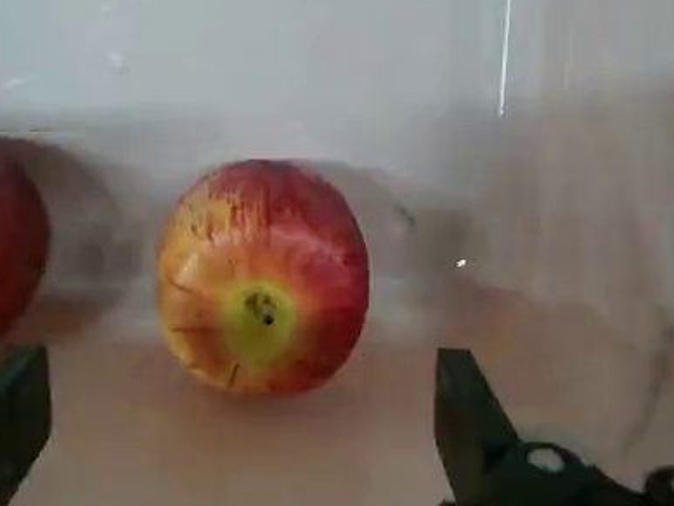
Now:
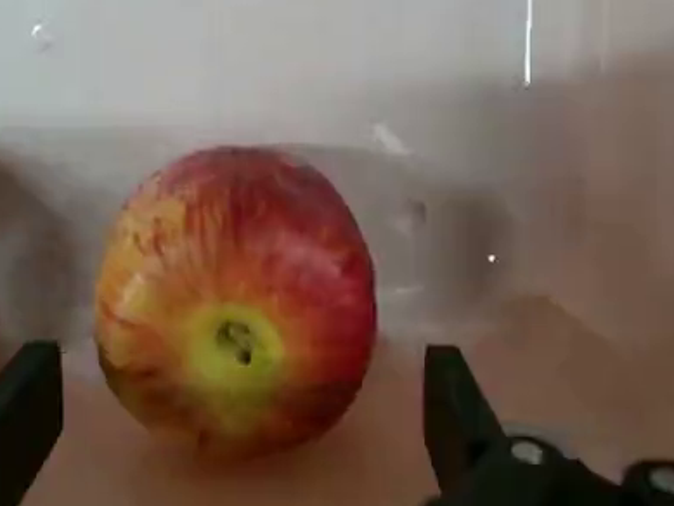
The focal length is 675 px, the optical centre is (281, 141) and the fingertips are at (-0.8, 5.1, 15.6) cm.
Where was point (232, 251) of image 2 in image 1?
[263, 241]
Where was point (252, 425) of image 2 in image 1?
[269, 373]
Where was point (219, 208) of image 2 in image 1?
[256, 209]
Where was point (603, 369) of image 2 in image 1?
[538, 349]
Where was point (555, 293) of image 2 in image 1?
[511, 291]
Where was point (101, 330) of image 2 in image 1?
[163, 294]
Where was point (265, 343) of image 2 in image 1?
[284, 312]
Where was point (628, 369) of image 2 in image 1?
[555, 350]
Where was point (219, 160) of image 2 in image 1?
[256, 171]
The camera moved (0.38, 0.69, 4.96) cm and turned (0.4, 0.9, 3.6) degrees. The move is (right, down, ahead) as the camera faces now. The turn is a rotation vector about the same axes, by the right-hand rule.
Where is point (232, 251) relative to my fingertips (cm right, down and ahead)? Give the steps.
Match in image 1: (263, 241)
Lens distortion: small
Without the rotation = (263, 241) rotated by (-0.4, -0.9, -3.6) degrees = (259, 247)
Disparity in x = 259 - 232 = 27 px
Pixels from centre = 259 - 281 = -22 px
Depth = (focal length * move right - pixels from centre * move ahead) / disparity = (675 * 0.38 - (-22) * 4.96) / 27 = (256.5 - (-109.12)) / 27 = 365.62 / 27 = 13.5 cm
Right of the camera = (x - centre x) * depth / focal length = (232 - 281) * 13.5 / 675 = -1.0 cm
Down from the camera = (y - centre y) * depth / focal length = (251 - 141) * 13.5 / 675 = 2.2 cm
From the fingertips = (right, down, depth) - fingertips = (-1.0, 2.2, 13.5) - (-0.8, 5.1, 15.6) = (-0.2, -2.9, -2.1) cm
If I closed now, would that point be between the fingertips? no
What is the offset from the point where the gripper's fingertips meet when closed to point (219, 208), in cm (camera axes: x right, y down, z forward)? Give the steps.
Match in image 1: (256, 209)
Lens distortion: small
Without the rotation = (256, 209) rotated by (-0.4, -0.9, -3.6) degrees = (250, 216)
Disparity in x = 250 - 219 = 31 px
Pixels from centre = 250 - 281 = -31 px
Depth = (focal length * move right - pixels from centre * move ahead) / disparity = (675 * 0.38 - (-31) * 4.96) / 31 = (256.5 - (-153.76)) / 31 = 410.26 / 31 = 13.2 cm
Right of the camera = (x - centre x) * depth / focal length = (219 - 281) * 13.2 / 675 = -1.2 cm
Down from the camera = (y - centre y) * depth / focal length = (208 - 141) * 13.2 / 675 = 1.3 cm
From the fingertips = (right, down, depth) - fingertips = (-1.2, 1.3, 13.2) - (-0.8, 5.1, 15.6) = (-0.4, -3.8, -2.4) cm
If I closed now, would that point be between the fingertips? no
